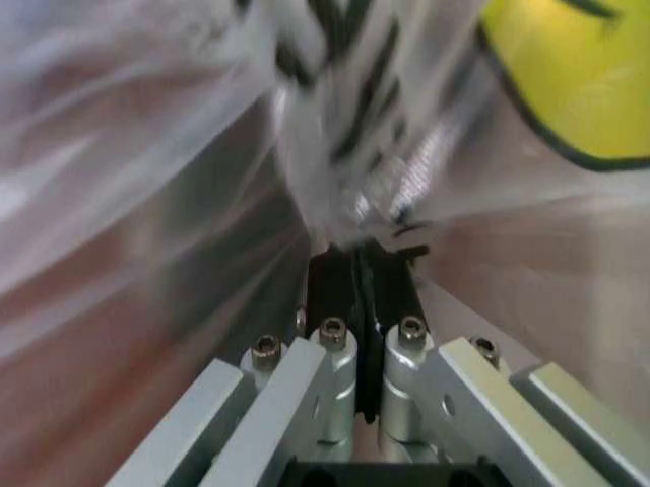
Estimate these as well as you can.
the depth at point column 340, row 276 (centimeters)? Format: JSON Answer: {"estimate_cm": 11.3}
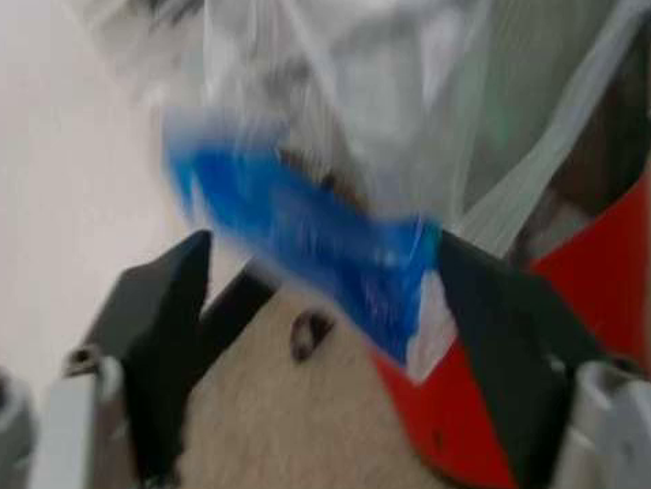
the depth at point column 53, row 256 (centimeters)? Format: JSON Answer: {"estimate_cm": 42.1}
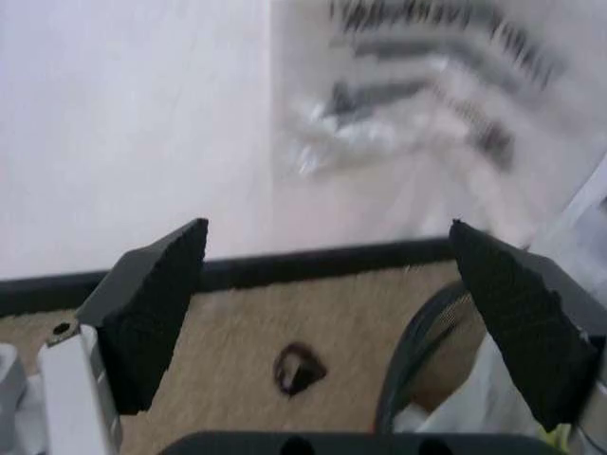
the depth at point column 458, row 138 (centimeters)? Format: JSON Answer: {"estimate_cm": 32.6}
